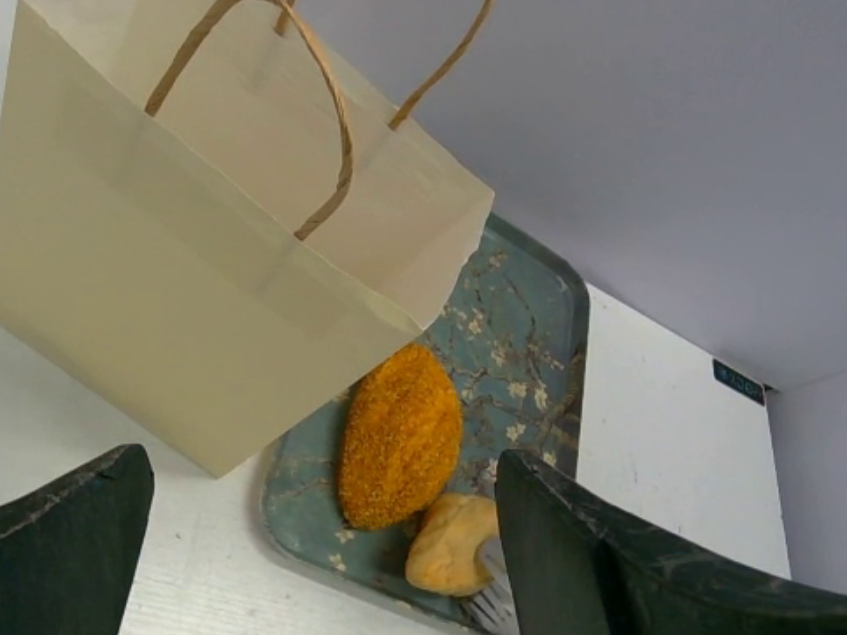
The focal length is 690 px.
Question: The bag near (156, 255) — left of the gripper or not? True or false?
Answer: True.

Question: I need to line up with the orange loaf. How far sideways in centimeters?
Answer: Right 4.9 cm.

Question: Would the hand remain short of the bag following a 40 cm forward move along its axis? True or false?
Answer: False.

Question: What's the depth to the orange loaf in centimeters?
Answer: Around 54.6 cm.

